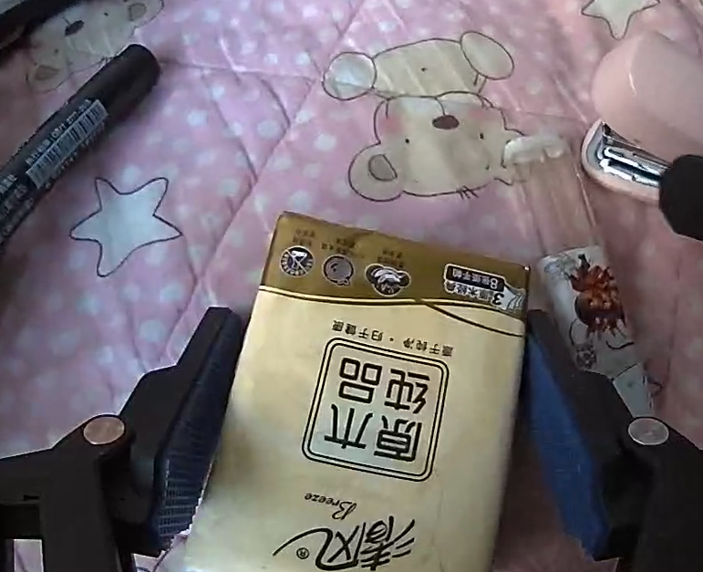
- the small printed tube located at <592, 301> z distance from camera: 12.4 centimetres.
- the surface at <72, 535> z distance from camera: 6.1 centimetres.
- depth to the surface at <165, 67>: 15.2 centimetres.
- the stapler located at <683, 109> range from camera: 11.0 centimetres.
